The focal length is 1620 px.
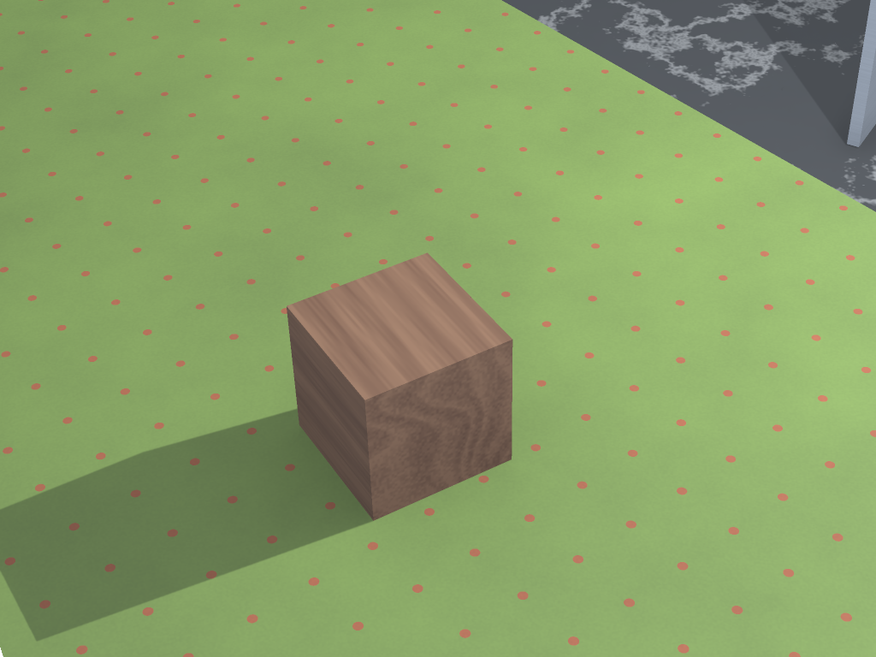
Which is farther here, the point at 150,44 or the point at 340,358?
the point at 150,44

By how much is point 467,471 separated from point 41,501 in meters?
0.102

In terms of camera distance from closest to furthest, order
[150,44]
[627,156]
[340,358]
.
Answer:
[340,358] → [627,156] → [150,44]

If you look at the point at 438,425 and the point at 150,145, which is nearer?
the point at 438,425

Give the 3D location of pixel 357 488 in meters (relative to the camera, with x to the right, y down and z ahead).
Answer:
(-0.019, 0.038, 0.383)

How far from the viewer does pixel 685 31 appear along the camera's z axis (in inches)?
80.19

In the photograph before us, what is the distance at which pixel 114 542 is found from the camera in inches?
14.85

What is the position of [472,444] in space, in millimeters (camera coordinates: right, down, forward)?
(8, 27, 384)

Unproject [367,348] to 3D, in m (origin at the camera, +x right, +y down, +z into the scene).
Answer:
(-0.016, 0.005, 0.369)

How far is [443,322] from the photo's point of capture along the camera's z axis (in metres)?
0.375

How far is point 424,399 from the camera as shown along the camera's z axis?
36.6 cm

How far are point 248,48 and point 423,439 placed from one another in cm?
22.0

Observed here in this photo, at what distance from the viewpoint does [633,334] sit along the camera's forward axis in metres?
0.430

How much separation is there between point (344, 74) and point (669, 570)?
232mm

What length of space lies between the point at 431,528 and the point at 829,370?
11.5cm

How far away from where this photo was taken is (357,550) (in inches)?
14.71

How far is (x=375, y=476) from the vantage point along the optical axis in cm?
37.2

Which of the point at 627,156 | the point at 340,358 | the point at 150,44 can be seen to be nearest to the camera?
the point at 340,358

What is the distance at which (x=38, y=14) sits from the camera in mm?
569

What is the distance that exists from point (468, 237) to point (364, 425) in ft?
0.379

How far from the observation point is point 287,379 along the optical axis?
419 mm

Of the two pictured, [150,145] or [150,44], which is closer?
[150,145]

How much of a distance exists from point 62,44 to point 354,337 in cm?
23.3
